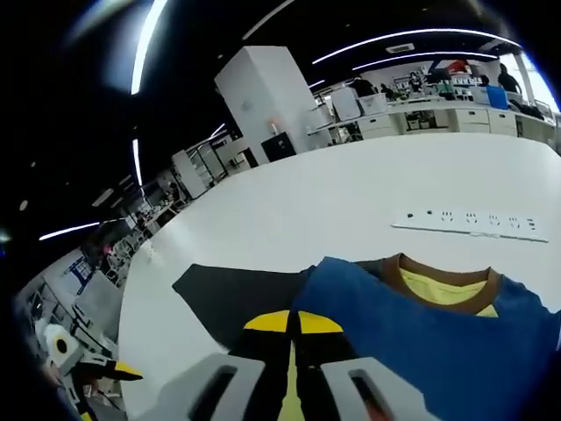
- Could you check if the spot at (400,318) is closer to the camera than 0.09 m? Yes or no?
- No
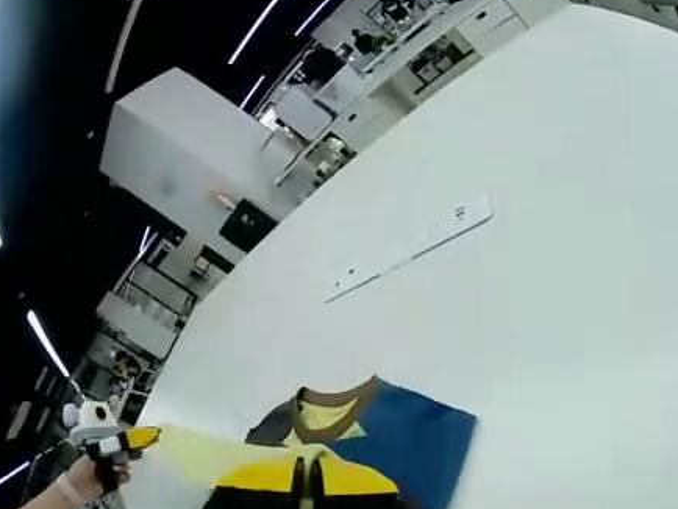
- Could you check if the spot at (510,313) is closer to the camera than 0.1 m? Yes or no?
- No
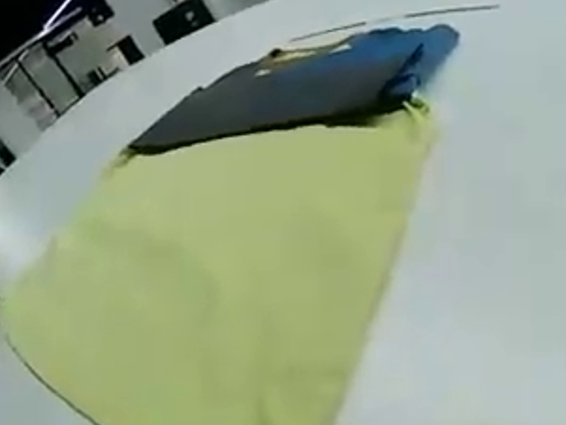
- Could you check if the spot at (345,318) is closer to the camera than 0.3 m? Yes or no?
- Yes
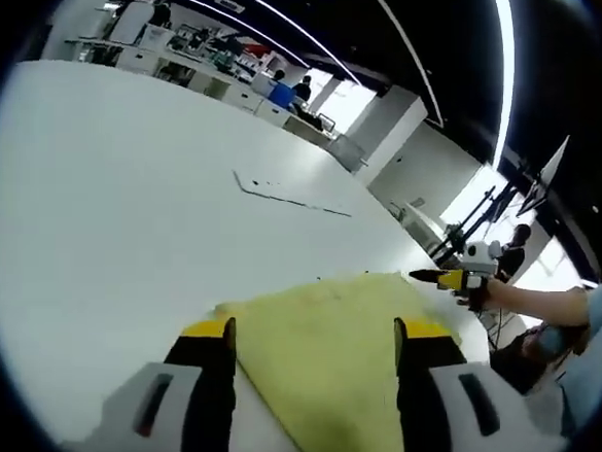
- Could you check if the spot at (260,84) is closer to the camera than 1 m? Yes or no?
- No
